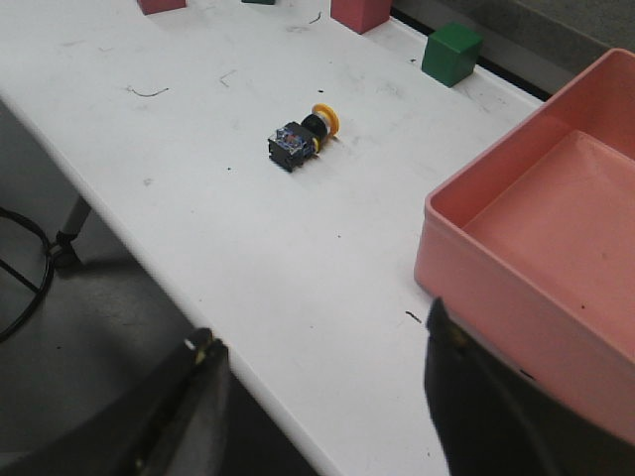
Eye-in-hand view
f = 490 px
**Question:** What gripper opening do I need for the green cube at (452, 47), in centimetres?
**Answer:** 6.4 centimetres

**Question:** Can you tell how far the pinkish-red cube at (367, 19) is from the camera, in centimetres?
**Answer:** 65.7 centimetres

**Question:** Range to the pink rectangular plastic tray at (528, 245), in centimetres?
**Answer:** 45.9 centimetres

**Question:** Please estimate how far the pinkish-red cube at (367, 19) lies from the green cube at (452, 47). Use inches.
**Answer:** 5.6 inches

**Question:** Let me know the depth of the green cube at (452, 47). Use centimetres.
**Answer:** 57.1 centimetres

